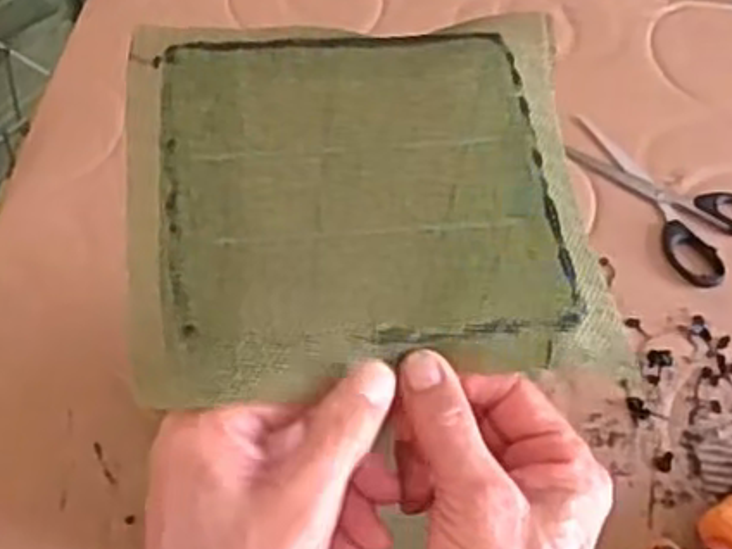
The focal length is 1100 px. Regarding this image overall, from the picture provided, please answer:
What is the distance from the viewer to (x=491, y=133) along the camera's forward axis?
1.405ft

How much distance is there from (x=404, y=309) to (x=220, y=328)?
0.064 metres

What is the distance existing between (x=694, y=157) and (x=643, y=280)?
0.112 meters

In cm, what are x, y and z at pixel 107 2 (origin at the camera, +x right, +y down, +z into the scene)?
(-19.7, -20.7, 82.7)

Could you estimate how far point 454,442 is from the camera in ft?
1.199

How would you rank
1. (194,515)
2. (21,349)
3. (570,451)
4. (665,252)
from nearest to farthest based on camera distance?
(194,515)
(570,451)
(21,349)
(665,252)

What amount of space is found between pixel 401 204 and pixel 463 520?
11.8 centimetres

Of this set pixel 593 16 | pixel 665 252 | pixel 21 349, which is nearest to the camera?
pixel 21 349

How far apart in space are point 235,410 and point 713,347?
0.407m

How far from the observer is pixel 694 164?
75.3 cm

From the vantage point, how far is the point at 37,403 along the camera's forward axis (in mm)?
616

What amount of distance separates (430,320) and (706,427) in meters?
0.325

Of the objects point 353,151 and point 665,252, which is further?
point 665,252

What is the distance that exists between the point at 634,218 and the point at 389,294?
0.384 metres

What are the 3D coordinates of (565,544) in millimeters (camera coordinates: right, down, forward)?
(64, 87, 358)

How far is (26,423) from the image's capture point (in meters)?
0.609

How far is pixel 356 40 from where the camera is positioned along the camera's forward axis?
45.3cm

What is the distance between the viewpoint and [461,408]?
0.372 meters

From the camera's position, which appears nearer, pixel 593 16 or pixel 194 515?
pixel 194 515

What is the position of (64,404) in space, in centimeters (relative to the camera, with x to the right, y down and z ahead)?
(-17.0, 7.4, 61.6)

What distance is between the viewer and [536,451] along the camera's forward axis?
1.255 feet

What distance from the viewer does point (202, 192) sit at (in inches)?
15.74
